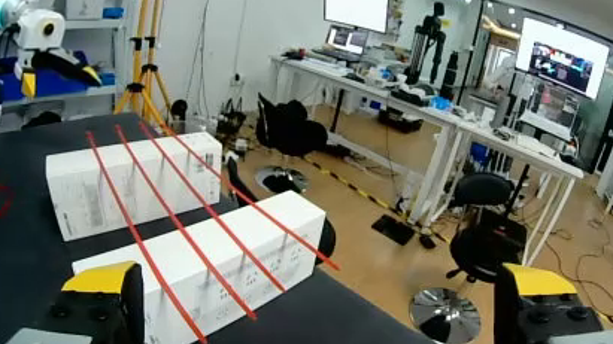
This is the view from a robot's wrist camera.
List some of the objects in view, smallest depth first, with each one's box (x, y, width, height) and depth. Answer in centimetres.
white cardboard box: [46, 133, 175, 108]; 33.2 cm
black office chair: [225, 156, 112, 111]; 100.9 cm
black office chair: [257, 94, 71, 100]; 191.5 cm

